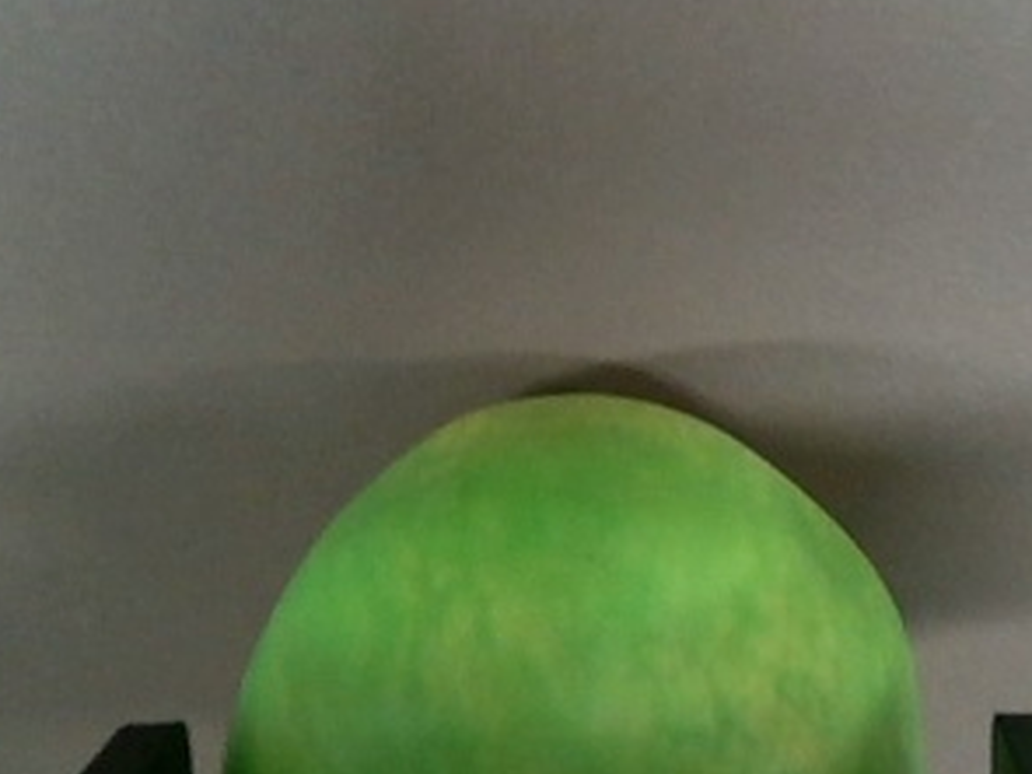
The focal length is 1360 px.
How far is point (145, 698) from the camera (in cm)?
19.7
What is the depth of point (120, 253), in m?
0.169
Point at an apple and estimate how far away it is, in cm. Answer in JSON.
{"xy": [578, 754], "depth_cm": 12.3}
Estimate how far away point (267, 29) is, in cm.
15.8
